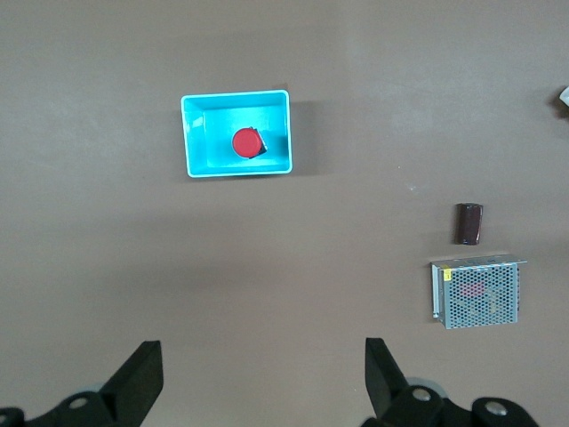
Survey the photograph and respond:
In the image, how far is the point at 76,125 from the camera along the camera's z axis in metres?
0.536

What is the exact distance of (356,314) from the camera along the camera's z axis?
1.882 feet

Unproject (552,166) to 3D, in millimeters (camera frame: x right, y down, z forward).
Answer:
(402, -77, 518)

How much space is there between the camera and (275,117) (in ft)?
1.708

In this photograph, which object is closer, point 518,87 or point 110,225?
point 518,87

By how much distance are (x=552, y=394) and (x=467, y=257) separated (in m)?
0.291

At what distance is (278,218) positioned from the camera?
1.802 ft

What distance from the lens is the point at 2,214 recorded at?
568 mm

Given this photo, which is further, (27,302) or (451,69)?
(27,302)

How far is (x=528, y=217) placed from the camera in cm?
53.3

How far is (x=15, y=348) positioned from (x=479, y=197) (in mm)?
832

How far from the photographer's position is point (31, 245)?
575 mm

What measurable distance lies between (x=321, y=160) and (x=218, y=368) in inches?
15.76

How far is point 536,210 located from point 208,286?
53.6 centimetres

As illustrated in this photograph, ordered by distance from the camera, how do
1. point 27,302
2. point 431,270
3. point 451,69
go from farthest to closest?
point 27,302, point 431,270, point 451,69

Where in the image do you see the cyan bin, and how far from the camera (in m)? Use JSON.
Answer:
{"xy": [236, 171], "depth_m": 0.492}

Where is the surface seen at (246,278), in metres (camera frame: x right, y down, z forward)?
(-0.067, 0.102, 0.570)

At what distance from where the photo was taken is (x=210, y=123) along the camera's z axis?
0.526 metres
